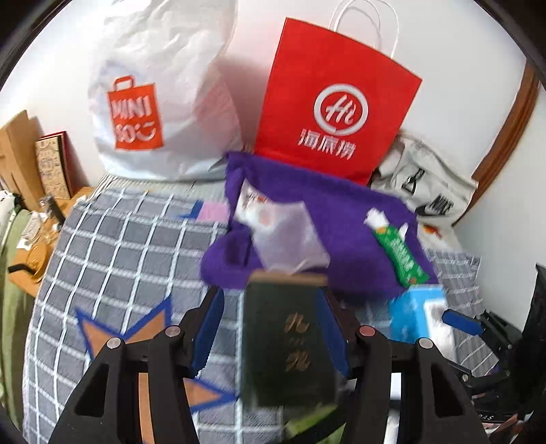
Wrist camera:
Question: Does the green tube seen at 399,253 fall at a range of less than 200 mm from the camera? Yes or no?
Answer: no

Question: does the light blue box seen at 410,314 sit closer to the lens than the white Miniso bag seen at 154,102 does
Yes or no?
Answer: no

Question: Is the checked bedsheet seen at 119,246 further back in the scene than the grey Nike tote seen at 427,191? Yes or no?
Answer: no

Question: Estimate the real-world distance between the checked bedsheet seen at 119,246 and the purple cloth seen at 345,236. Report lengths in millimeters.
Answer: 328 mm

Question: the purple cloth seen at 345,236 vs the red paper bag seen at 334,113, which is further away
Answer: the purple cloth

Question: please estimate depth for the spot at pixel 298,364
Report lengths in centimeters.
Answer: 14.2 cm

